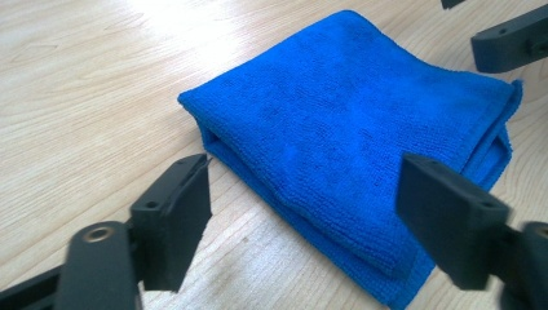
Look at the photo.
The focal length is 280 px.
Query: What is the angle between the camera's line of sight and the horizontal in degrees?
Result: 55
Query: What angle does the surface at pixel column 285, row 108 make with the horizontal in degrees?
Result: 10
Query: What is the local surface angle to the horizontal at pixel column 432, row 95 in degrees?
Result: 12
